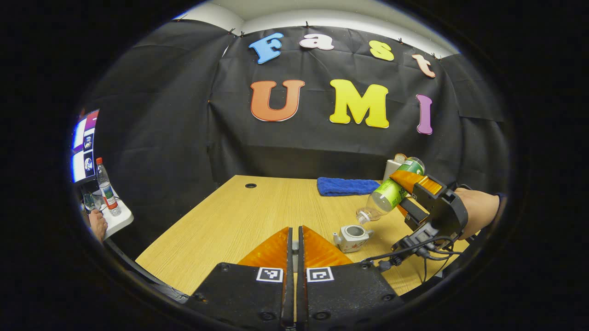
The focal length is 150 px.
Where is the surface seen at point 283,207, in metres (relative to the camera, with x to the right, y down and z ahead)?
(-0.039, 0.150, 0.492)

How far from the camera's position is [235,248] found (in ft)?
0.855

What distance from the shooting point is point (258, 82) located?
71.4cm

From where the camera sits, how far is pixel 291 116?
0.742 m

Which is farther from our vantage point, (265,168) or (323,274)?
(265,168)

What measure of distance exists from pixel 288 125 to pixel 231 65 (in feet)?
2.079

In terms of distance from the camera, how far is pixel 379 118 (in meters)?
0.678

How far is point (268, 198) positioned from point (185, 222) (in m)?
0.323

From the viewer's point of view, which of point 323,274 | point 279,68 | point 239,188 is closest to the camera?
point 323,274

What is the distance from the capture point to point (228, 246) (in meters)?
0.264

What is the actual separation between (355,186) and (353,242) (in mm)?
433

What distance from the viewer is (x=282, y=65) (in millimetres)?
683

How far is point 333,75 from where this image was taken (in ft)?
2.166

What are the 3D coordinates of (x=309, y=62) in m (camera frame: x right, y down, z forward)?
(0.089, -0.723, 0.660)

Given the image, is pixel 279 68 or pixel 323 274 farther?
pixel 279 68

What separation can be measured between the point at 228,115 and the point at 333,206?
2.512ft

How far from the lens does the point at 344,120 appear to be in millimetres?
715

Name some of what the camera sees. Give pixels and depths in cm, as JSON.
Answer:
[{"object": "lidless teapot", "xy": [352, 237], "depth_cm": 25.6}]
